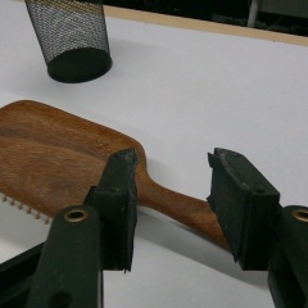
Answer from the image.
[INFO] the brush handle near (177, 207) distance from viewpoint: 17 centimeters.
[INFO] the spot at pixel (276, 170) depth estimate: 23 centimeters.
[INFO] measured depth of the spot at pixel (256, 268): 8 centimeters.
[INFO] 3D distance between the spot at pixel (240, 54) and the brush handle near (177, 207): 27 centimeters.
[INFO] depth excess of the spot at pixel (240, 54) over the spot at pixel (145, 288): 20 centimeters.
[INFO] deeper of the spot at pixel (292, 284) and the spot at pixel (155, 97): The spot at pixel (155, 97).
